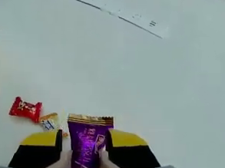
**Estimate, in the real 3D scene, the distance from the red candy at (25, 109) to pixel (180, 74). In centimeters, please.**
27.0 centimeters

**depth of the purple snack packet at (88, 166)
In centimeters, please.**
10.5 centimeters

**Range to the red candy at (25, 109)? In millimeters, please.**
199 millimeters

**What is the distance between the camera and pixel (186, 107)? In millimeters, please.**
252 millimeters

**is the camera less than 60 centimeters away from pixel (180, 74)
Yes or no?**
yes

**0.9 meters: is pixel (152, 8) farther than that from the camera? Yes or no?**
no

